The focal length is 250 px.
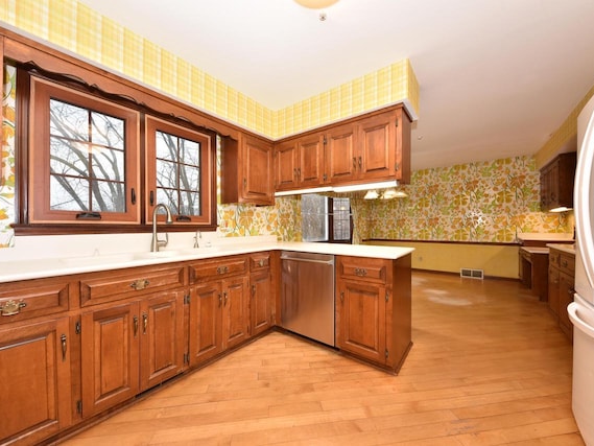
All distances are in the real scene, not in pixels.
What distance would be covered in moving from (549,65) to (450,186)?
3.70 metres

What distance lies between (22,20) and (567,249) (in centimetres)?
470

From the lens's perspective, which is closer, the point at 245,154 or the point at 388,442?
the point at 388,442

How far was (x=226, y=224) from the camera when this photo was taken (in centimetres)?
272

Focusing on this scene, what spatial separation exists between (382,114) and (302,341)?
2233mm

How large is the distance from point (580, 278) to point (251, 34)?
8.29 feet

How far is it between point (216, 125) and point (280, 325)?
208 centimetres

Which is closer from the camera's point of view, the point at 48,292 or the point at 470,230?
the point at 48,292

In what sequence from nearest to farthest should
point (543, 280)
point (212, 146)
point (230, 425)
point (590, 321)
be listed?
point (590, 321), point (230, 425), point (212, 146), point (543, 280)

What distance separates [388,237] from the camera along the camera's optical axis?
6.37 meters

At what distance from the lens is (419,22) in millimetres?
1662

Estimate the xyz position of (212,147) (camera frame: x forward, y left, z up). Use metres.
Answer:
(2.58, 0.87, 0.77)

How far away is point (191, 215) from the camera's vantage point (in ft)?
7.96

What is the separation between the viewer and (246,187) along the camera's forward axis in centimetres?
266

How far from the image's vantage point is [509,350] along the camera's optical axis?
2.25 m

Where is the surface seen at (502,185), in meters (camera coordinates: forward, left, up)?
(5.00, -4.16, 0.76)

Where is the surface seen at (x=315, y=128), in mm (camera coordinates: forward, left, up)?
(2622, -199, 985)

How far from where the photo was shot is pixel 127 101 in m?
1.96

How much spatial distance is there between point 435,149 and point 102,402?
523 cm

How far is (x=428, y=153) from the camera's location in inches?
182

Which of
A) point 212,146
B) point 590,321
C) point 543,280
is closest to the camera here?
point 590,321

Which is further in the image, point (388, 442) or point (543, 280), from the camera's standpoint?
point (543, 280)

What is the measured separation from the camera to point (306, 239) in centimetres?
409
